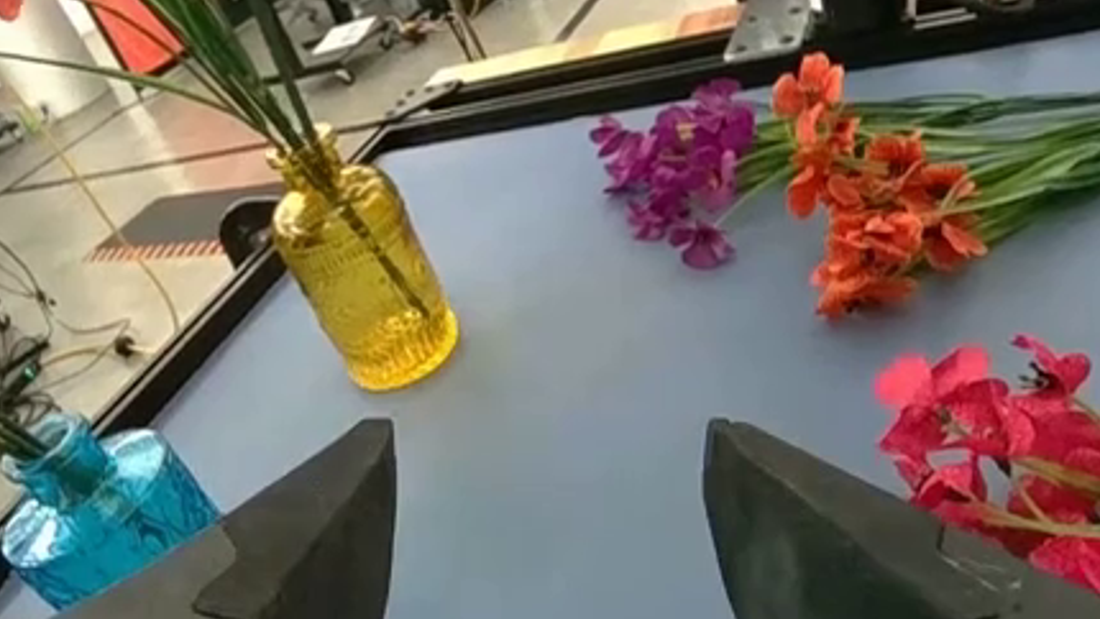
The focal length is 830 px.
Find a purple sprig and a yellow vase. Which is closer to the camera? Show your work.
Purple sprig: pixel (671, 162), depth ≈ 45.7 cm
Yellow vase: pixel (344, 228), depth ≈ 37.9 cm
Depths: 37.9 < 45.7
Answer: yellow vase
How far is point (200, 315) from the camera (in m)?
0.532
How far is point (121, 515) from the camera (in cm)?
27.5
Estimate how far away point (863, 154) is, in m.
0.374
